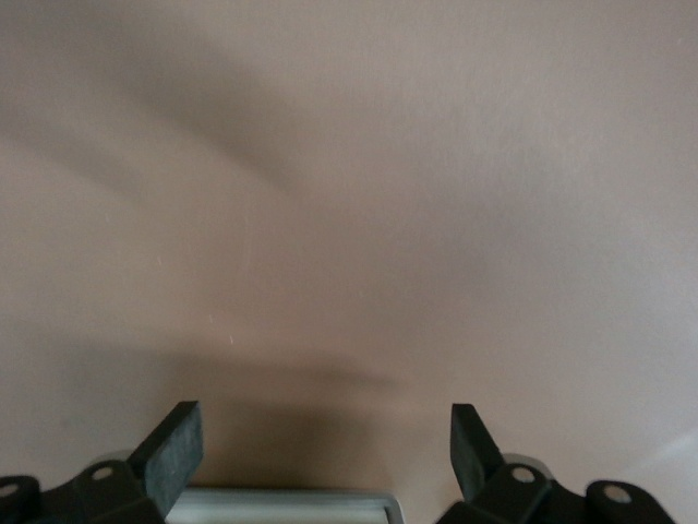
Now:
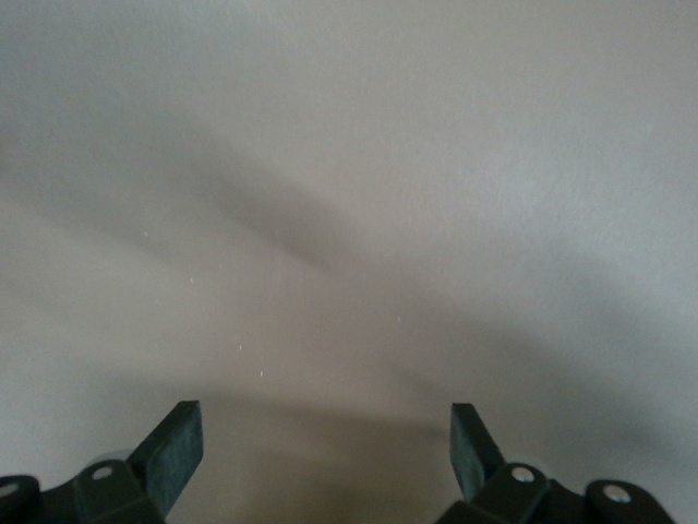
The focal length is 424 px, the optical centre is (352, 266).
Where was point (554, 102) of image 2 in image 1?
[523, 112]
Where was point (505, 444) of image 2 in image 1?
[443, 390]
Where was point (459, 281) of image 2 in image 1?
[418, 266]
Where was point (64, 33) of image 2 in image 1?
out of view
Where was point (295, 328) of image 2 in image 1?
[264, 305]
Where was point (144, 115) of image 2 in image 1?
[97, 99]
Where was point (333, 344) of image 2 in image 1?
[300, 318]
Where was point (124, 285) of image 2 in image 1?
[87, 269]
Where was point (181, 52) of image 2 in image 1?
[137, 32]
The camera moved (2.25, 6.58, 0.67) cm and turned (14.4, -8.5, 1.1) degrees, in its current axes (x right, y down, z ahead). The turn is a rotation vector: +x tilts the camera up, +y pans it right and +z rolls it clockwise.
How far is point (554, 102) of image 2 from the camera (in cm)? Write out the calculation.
Same point in image 1: (523, 112)
Lens distortion: small
Without the rotation = (523, 112) rotated by (-14.4, 8.5, -1.1) degrees = (586, 214)
Parallax in y = 214 − 102 = 112 px
Pixels from centre = 214 − 266 = -52 px
Depth = (focal length × move down − pixels from centre × move ahead) / parallax = (424 × 6.58 − (-52) × 0.67) / 112 = (2789.92 − (-34.84)) / 112 = 2824.76 / 112 = 25.2 cm
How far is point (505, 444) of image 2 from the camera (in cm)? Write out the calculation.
Same point in image 1: (443, 390)
Lens distortion: small
Without the rotation = (443, 390) rotated by (-14.4, 8.5, -1.1) degrees = (531, 525)
Parallax in y = 525 − 444 = 81 px
Pixels from centre = 525 − 266 = 259 px
Depth = (focal length × move down − pixels from centre × move ahead) / parallax = (424 × 6.58 − 259 × 0.67) / 81 = (2789.92 − 173.53) / 81 = 2616.39 / 81 = 32.3 cm
